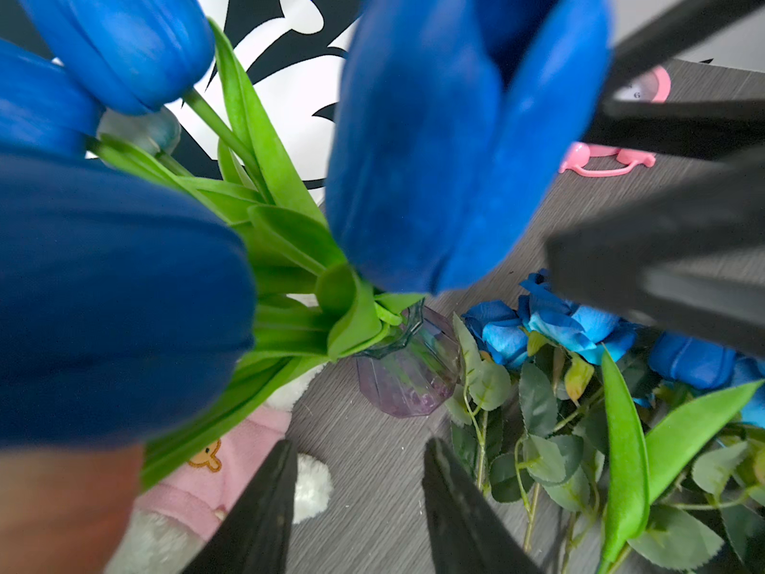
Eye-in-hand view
If the plush toy at column 180, row 511 were pushed sideways until it fit snugly against the vase at column 426, row 377, which way would it travel in the photo, left or right?
A) left
B) right
B)
Would the centre of the photo get closer to the plush toy at column 180, row 511 if the plush toy at column 180, row 511 were nudged slightly leftward?
A) yes
B) no
B)
